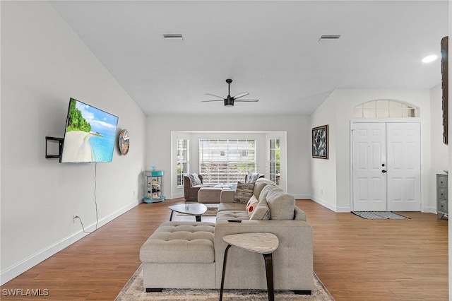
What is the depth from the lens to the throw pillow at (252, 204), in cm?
395.1
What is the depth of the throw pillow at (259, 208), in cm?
286.1
